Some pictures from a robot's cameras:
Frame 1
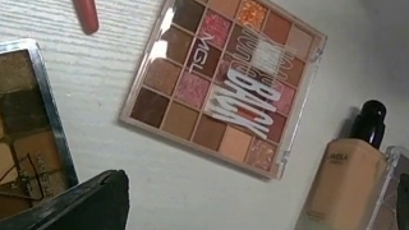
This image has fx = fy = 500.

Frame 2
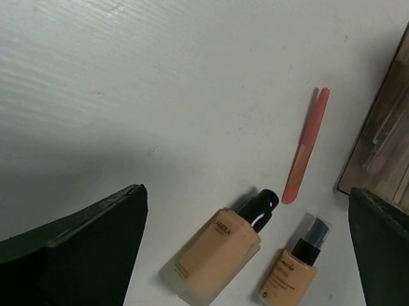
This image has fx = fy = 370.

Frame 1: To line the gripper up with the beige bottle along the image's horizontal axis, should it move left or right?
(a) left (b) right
(b) right
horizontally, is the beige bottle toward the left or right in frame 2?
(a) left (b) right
(b) right
